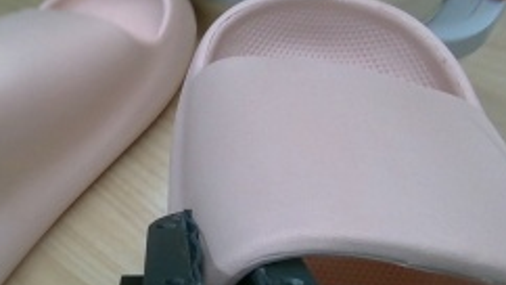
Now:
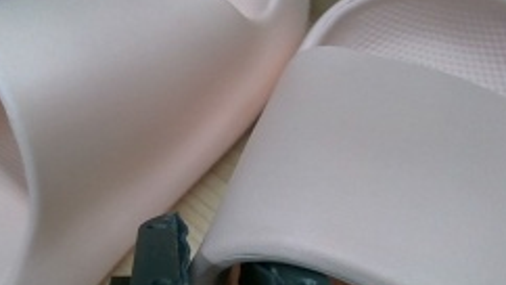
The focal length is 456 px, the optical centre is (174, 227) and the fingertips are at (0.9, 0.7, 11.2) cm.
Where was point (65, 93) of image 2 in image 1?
[4, 94]
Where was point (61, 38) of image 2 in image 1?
[3, 59]
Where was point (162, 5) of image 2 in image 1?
[77, 33]
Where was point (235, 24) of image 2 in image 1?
[133, 45]
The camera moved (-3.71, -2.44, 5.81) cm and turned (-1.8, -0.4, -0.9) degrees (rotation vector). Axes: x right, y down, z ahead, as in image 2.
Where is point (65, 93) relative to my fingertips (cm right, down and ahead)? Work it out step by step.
In image 1: (4, 94)
Lens distortion: small
Corrected for the turn = (4, 94) rotated by (1.8, 0.4, 0.9) degrees = (8, 76)
Disparity in x = 8 - 65 = -57 px
Pixels from centre = 8 - 174 = -166 px
Depth = (focal length * move right - pixels from centre * move ahead) / disparity = (456 * (-3.71) - (-166) * 5.81) / (-57) = (-1691.76 - (-964.46)) / (-57) = -727.3 / (-57) = 12.8 cm
Right of the camera = (x - centre x) * depth / focal length = (65 - 174) * 12.8 / 456 = -3.1 cm
Down from the camera = (y - centre y) * depth / focal length = (93 - 227) * 12.8 / 456 = -3.8 cm
From the fingertips = (right, down, depth) - fingertips = (-3.1, -3.8, 12.8) - (0.9, 0.7, 11.2) = (-4.0, -4.5, 1.6) cm
If I closed now, would that point be between the fingertips? no
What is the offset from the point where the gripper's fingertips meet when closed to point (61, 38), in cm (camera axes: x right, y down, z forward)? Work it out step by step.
In image 1: (3, 59)
Lens distortion: small
Corrected for the turn = (3, 59) rotated by (1.8, 0.4, 0.9) degrees = (7, 40)
Disparity in x = 7 - 61 = -54 px
Pixels from centre = 7 - 174 = -167 px
Depth = (focal length * move right - pixels from centre * move ahead) / disparity = (456 * (-3.71) - (-167) * 5.81) / (-54) = (-1691.76 - (-970.27)) / (-54) = -721.49 / (-54) = 13.4 cm
Right of the camera = (x - centre x) * depth / focal length = (61 - 174) * 13.4 / 456 = -3.3 cm
Down from the camera = (y - centre y) * depth / focal length = (38 - 227) * 13.4 / 456 = -5.6 cm
From the fingertips = (right, down, depth) - fingertips = (-3.3, -5.6, 13.4) - (0.9, 0.7, 11.2) = (-4.2, -6.3, 2.2) cm
If I closed now, would that point be between the fingertips? no
